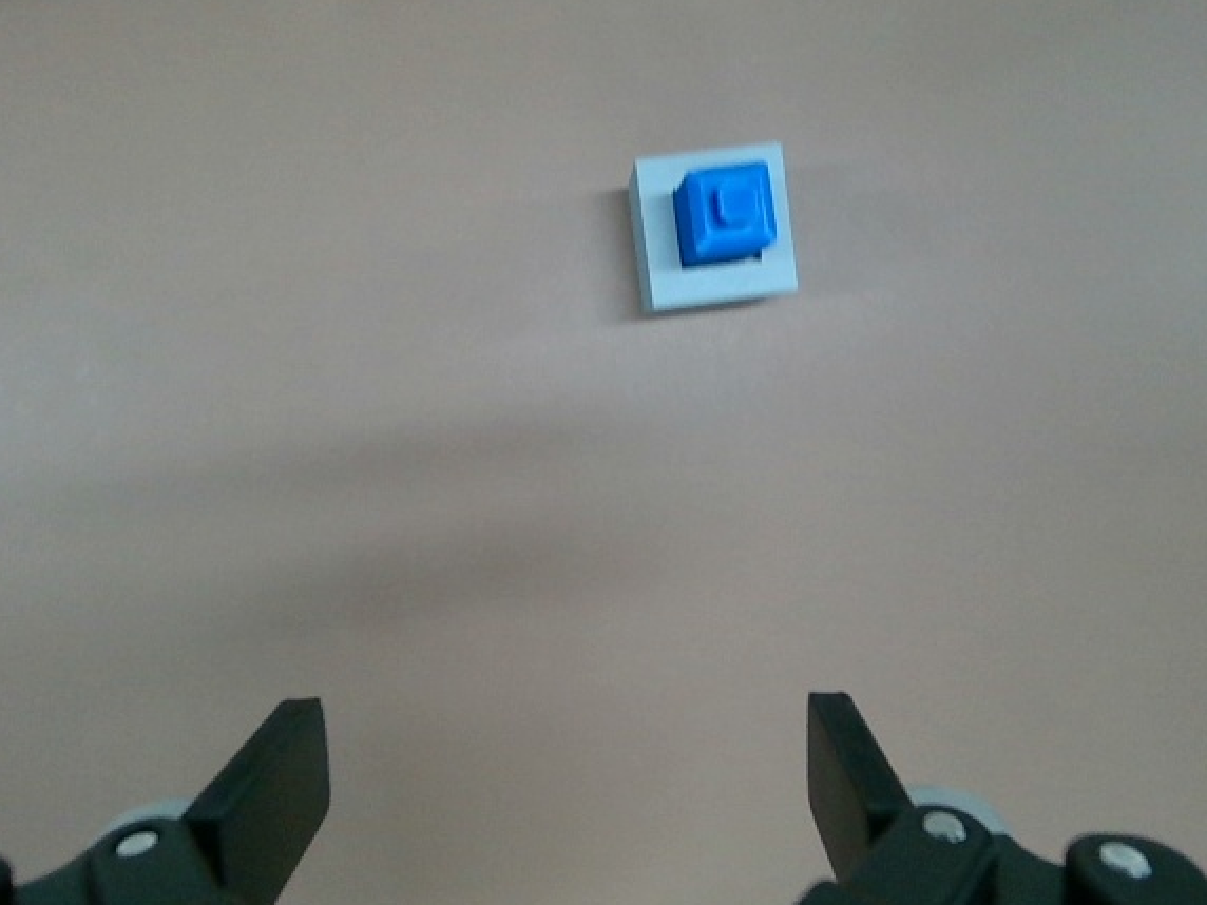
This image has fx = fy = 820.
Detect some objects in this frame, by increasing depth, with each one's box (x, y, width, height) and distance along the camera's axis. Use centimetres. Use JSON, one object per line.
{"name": "blue plastic block", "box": [673, 160, 104, 106], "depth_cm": 43.5}
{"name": "light blue square block", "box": [629, 143, 169, 169], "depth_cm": 50.0}

